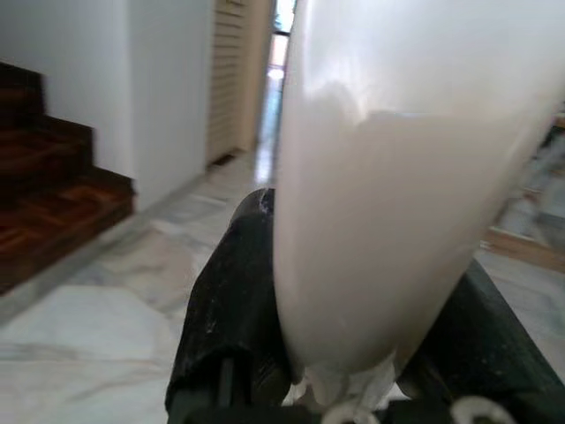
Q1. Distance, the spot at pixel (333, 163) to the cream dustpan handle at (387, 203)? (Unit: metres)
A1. 0.011

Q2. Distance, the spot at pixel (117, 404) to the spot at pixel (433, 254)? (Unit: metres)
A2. 0.990

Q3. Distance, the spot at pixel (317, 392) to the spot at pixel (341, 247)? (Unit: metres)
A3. 0.028

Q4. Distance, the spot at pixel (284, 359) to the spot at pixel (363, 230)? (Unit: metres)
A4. 0.027

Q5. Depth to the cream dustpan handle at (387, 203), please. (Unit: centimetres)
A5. 6.0

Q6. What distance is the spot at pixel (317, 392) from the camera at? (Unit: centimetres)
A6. 6.7

